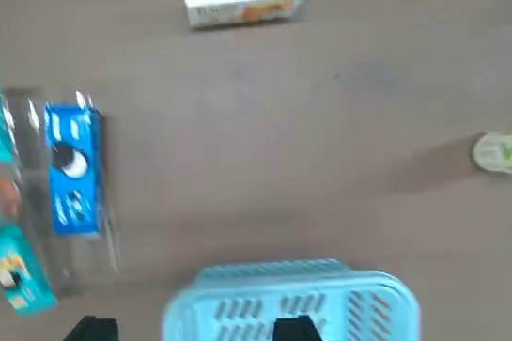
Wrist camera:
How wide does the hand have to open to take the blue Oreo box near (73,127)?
Roughly 68 millimetres.
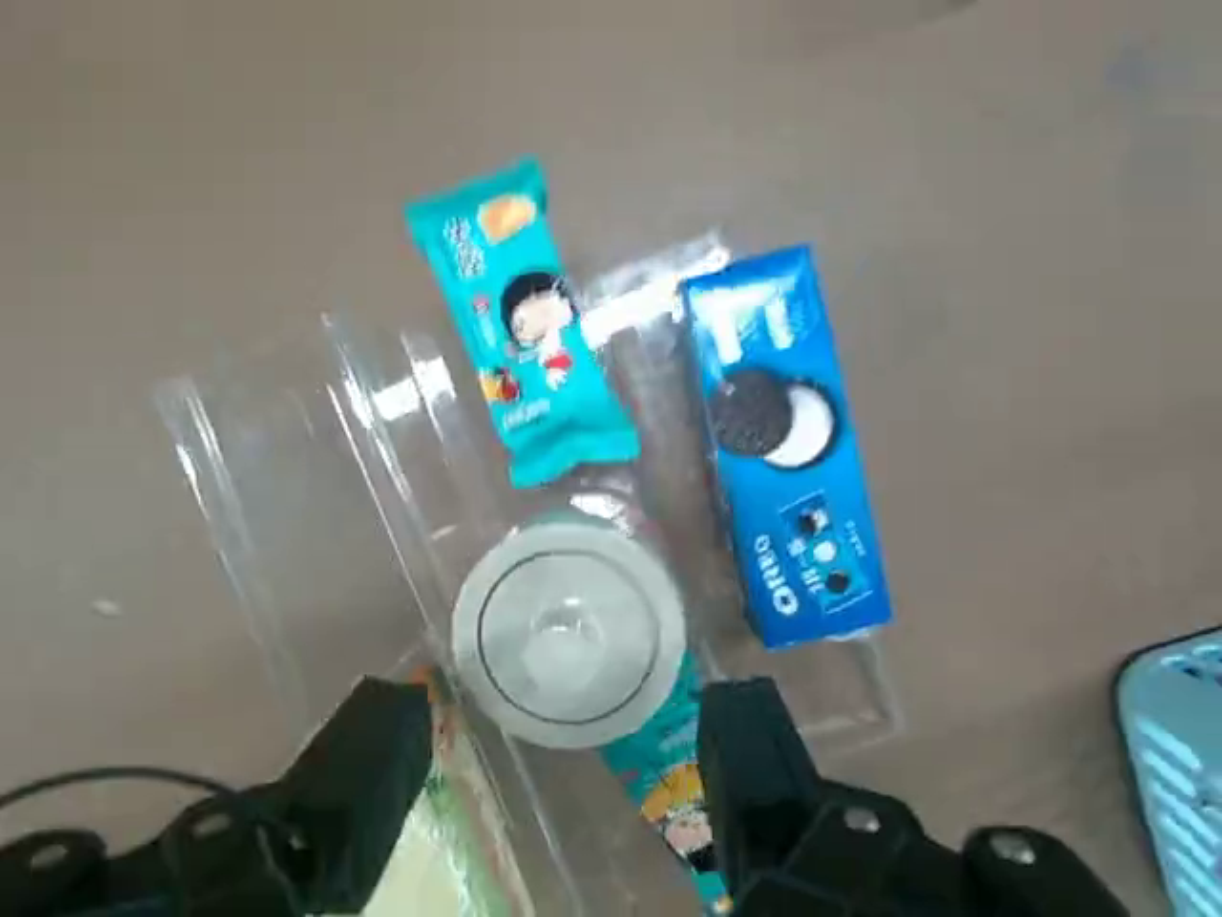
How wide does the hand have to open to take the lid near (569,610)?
Roughly 77 millimetres.
